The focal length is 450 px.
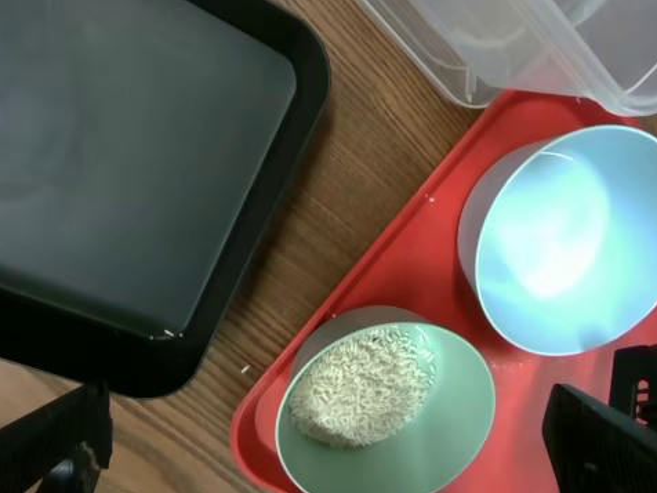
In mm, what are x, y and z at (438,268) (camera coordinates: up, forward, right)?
(-13, 262, 64)

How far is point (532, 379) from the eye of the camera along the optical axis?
0.978ft

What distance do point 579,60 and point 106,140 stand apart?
19.7 centimetres

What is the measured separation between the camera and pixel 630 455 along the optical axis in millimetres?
69

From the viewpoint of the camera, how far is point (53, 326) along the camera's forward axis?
22.6 centimetres

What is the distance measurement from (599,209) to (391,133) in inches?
5.33

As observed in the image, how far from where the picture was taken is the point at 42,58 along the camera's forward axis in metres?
0.199

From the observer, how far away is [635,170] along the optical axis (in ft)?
0.758

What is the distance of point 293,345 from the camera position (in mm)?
253

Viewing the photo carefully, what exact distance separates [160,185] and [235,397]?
13.1cm

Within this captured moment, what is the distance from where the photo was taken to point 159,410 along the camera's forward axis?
262 mm

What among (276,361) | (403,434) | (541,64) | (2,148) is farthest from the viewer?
(403,434)

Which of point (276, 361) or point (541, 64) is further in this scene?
point (276, 361)

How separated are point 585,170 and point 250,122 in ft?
0.620

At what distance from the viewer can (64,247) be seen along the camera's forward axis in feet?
0.735

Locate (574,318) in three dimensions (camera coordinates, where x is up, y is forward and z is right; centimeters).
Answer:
(-4.2, 25.7, 14.3)

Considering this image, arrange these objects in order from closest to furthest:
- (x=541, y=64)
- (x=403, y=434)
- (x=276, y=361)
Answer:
(x=541, y=64) < (x=276, y=361) < (x=403, y=434)

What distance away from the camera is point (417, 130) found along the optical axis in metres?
0.238

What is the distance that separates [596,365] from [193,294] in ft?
0.887

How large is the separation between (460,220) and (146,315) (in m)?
0.180

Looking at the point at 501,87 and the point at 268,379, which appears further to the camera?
the point at 268,379

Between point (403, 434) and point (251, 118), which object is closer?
point (251, 118)

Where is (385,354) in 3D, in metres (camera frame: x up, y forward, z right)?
(-0.063, 0.262, 0.034)
